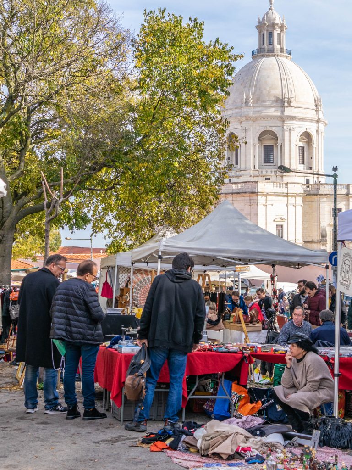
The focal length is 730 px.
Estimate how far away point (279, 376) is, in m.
9.906
